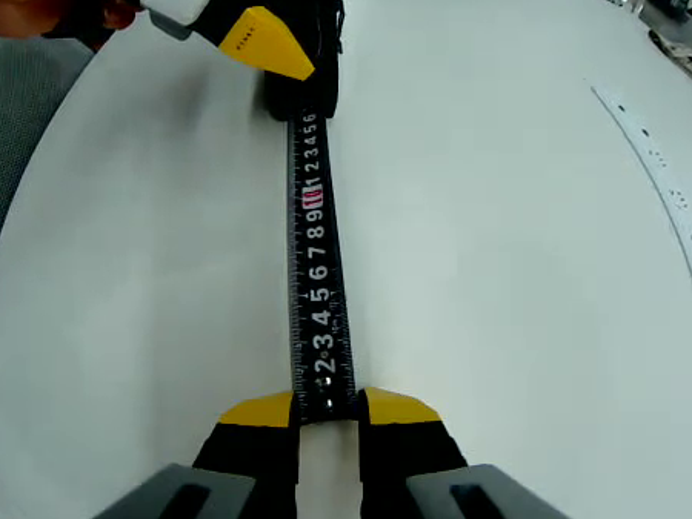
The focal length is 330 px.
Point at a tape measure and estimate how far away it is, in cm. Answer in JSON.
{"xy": [323, 384], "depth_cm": 11.1}
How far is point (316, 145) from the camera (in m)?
0.168
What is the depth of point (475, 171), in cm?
17.4
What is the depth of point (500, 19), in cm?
27.3
